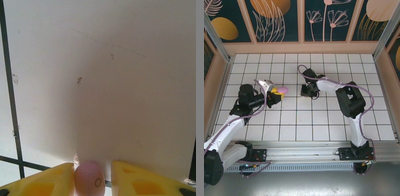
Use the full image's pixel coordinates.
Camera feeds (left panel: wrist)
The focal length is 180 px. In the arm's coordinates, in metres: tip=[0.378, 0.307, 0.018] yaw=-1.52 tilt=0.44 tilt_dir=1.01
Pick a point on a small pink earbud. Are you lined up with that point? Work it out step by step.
Small pink earbud: at (89, 183)
Where the gripper would land: (92, 170)
Offset right in the image ~ 0.001 m
Offset up in the image ~ -0.003 m
Image right, in the arm's axes = (cos(yaw), sin(yaw)) = (cos(-1.52), sin(-1.52)) = (0.051, -0.999)
Image up, in the arm's axes = (-sin(yaw), cos(yaw)) = (0.999, 0.051)
Move = offset right * image right + offset up * image up = 0.001 * (0.051, -0.999) + (-0.003) * (0.999, 0.051) = (-0.003, -0.001) m
Goal = tip + move = (0.378, 0.307) + (-0.003, -0.001) = (0.375, 0.306) m
Length of the move = sqrt((-0.003)**2 + (-0.001)**2) = 0.003 m
Lined up (within 0.02 m)? 0.003 < 0.02, so yes
